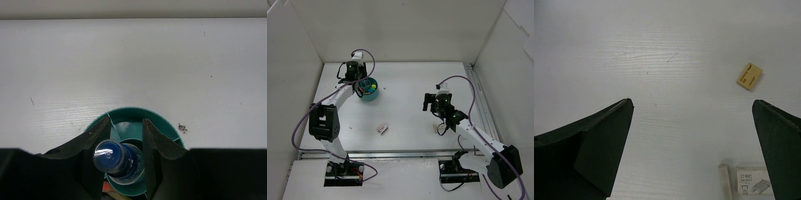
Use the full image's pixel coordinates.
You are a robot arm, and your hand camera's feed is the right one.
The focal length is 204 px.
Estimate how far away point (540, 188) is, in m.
0.07
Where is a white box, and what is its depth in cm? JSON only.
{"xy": [755, 183], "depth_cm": 24.5}
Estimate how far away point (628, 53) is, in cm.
31.5
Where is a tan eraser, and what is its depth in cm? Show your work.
Position in the image: (749, 76)
Edges: (743, 87), (756, 66)
Span in the image = √((756 − 743)² + (87 − 66)²) = 25 px
Real span ≈ 3.4 cm
Depth = focal length × real span ÷ span in the image = 204 × 3.4 ÷ 25 = 27.7 cm
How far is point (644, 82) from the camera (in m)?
0.30
